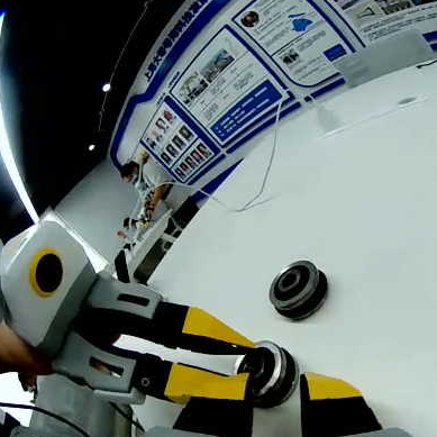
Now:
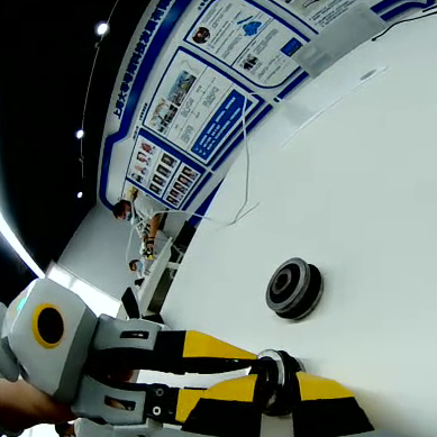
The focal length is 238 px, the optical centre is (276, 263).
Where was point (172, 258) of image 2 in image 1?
[167, 230]
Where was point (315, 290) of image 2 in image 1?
[319, 295]
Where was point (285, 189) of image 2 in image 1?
[304, 190]
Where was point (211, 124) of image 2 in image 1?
[237, 107]
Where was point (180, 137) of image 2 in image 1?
[203, 113]
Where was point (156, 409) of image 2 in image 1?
[145, 380]
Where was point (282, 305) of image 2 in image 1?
[285, 303]
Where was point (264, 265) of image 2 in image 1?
[270, 259]
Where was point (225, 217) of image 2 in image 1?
[234, 202]
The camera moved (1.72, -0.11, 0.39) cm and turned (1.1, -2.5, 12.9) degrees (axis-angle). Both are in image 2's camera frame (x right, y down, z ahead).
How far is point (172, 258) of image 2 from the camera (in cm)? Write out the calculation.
Match in image 1: (167, 230)
Lens distortion: too large to triangulate
Depth by eye: about 218.5 cm
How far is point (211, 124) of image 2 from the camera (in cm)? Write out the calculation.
Match in image 1: (237, 107)
Lens distortion: too large to triangulate
Depth by eye: about 218.9 cm
